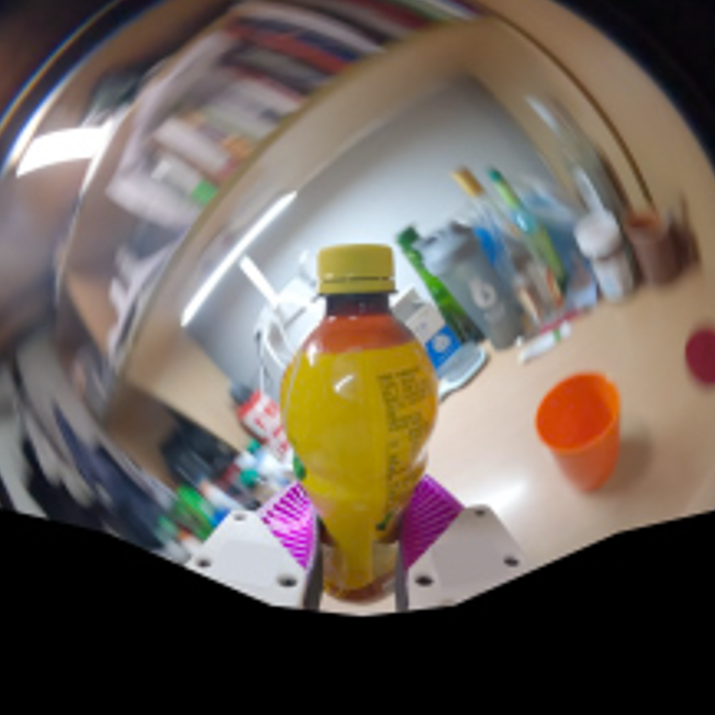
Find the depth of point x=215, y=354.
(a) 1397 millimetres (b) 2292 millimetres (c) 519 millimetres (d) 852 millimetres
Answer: (d) 852 millimetres
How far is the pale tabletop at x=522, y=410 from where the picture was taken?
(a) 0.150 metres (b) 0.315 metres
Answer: (b) 0.315 metres
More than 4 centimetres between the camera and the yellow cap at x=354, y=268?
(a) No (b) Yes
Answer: (b) Yes
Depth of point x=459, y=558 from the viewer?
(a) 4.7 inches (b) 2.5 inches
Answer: (b) 2.5 inches
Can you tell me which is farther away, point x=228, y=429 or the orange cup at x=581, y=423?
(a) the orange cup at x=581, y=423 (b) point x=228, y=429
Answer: (b) point x=228, y=429
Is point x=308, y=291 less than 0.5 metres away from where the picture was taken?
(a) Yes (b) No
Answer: (b) No
